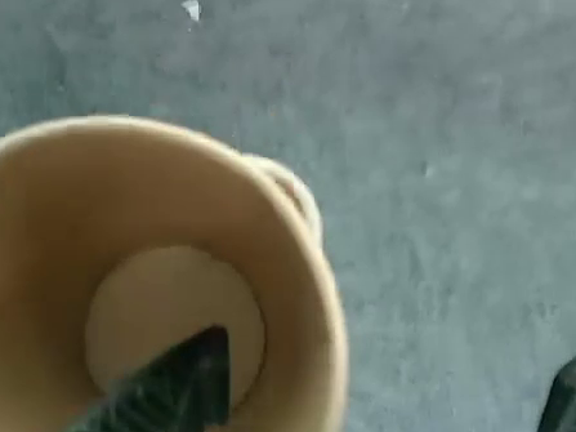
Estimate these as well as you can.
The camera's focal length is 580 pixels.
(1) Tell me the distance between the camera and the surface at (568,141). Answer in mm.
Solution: 290mm
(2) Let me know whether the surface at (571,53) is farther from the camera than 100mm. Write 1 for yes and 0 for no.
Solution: 1
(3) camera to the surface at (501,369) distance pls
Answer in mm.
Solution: 263mm
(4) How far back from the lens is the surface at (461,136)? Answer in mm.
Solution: 286mm
